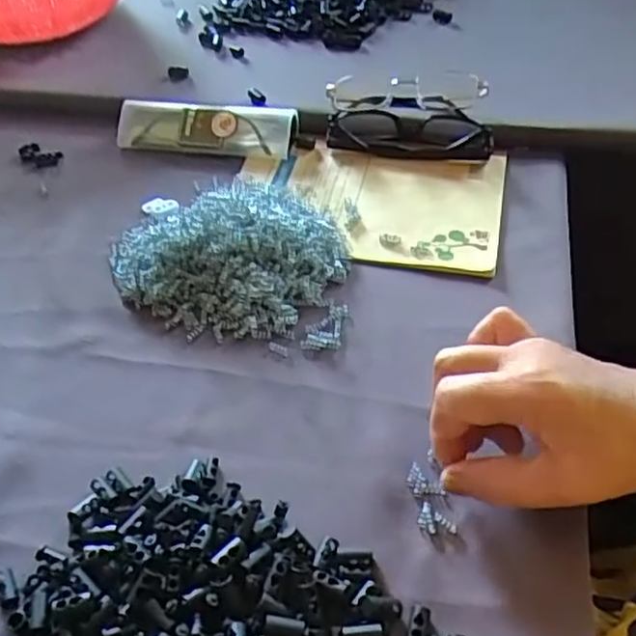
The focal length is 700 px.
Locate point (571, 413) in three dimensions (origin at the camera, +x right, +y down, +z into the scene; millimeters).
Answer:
(116, 44, 321)

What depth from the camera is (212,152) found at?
1.953ft

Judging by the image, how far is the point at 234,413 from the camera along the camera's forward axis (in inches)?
16.27

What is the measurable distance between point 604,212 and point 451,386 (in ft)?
1.159

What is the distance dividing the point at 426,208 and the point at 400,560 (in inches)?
10.95

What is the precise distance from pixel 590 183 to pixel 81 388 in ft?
1.454

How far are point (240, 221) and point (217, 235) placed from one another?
0.022 m

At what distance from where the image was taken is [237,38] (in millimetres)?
707

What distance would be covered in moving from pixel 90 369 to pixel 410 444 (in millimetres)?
211

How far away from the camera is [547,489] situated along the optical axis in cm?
32.6

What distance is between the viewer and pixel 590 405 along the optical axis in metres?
0.321

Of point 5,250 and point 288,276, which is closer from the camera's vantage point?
point 288,276

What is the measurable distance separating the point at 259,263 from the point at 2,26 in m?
0.429

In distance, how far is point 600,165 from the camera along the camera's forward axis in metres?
0.583

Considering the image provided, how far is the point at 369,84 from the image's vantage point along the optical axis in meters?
0.616

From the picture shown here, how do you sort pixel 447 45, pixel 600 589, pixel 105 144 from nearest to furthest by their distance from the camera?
pixel 600 589 < pixel 105 144 < pixel 447 45

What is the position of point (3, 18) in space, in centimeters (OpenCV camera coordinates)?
(-30.6, -29.1, 67.6)

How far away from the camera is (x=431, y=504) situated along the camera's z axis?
0.371m

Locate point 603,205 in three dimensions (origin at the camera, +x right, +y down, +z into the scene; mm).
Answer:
(248, -98, 614)

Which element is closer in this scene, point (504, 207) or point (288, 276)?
point (288, 276)

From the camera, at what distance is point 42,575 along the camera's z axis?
0.346 m

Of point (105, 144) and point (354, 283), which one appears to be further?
point (105, 144)

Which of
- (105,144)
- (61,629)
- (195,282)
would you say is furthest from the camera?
(105,144)
